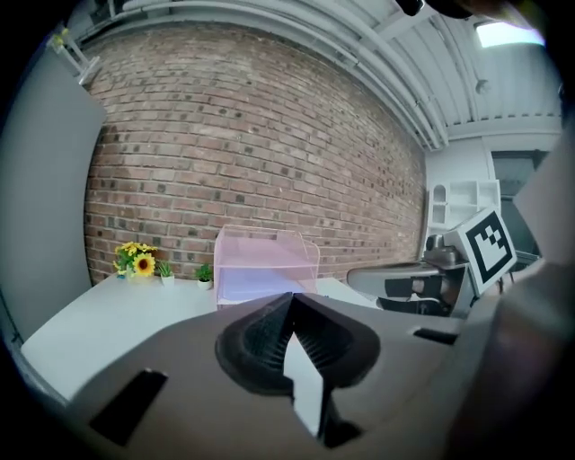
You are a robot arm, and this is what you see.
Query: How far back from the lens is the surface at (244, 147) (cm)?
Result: 56.4
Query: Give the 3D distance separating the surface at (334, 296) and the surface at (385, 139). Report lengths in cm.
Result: 144.1
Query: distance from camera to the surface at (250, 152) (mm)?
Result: 577
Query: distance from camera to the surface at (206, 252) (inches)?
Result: 21.9
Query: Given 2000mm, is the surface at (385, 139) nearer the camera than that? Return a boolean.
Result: True
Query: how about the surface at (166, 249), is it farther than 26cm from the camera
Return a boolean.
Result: True
